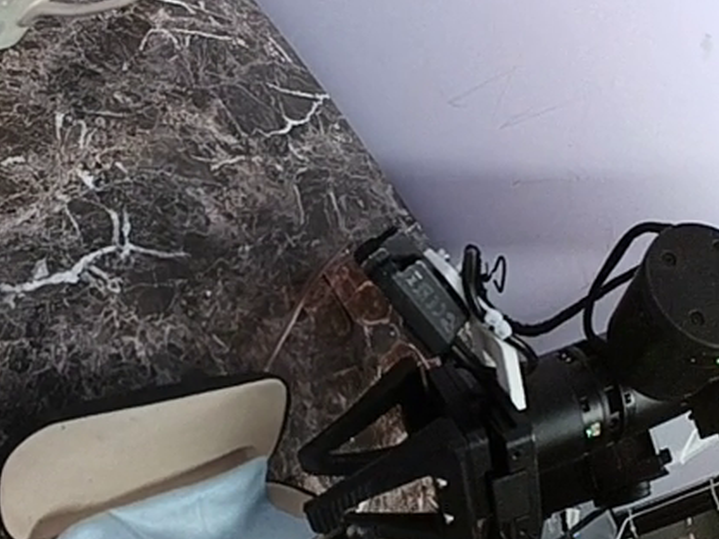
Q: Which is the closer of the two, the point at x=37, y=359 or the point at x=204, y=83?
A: The point at x=37, y=359
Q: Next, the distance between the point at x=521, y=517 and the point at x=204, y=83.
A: 39.9 cm
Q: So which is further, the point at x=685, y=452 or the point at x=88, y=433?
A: The point at x=685, y=452
